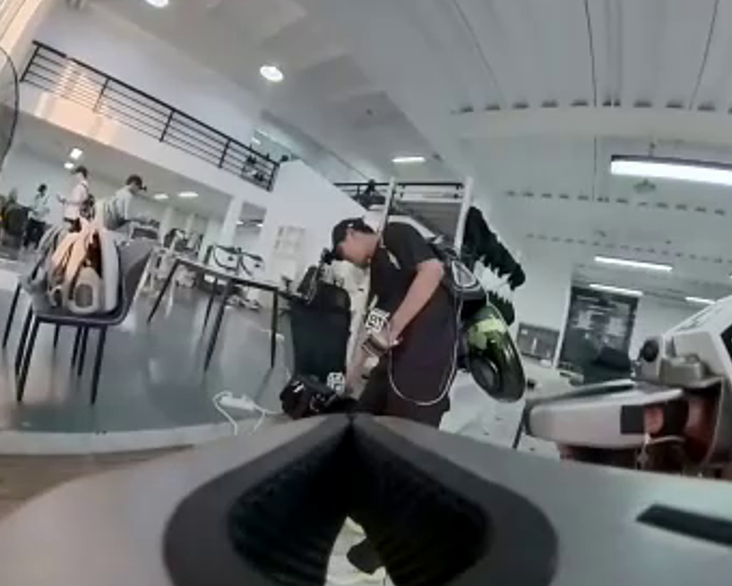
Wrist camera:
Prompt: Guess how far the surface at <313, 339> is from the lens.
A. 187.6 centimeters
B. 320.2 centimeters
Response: A.

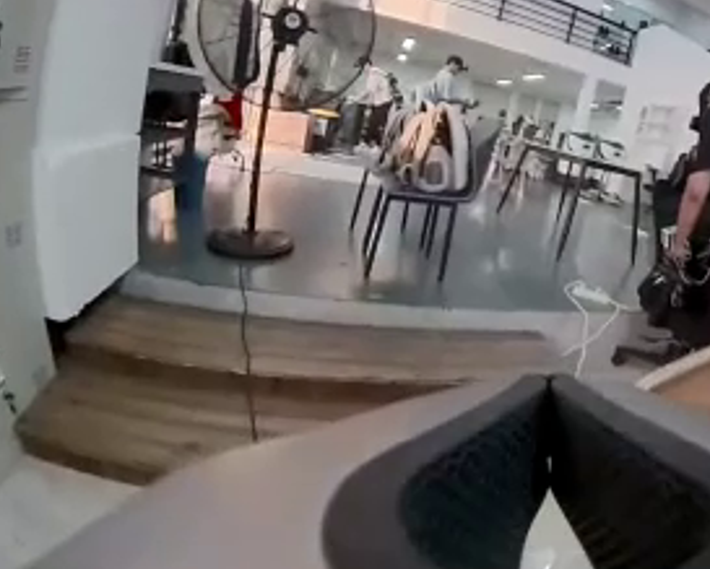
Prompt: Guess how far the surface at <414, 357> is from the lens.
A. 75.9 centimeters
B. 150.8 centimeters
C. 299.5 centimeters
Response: B.

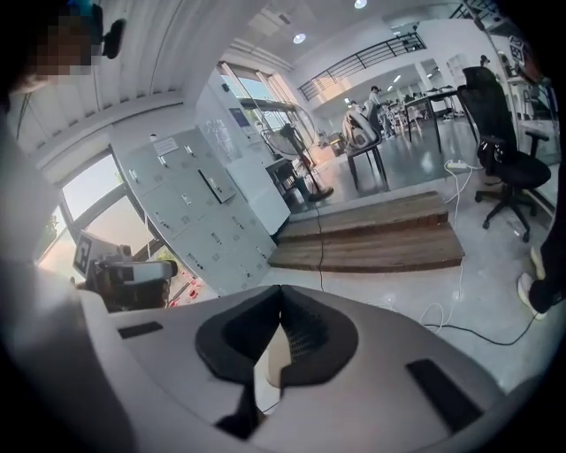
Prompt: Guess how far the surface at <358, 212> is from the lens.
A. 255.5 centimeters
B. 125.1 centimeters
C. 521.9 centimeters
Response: B.

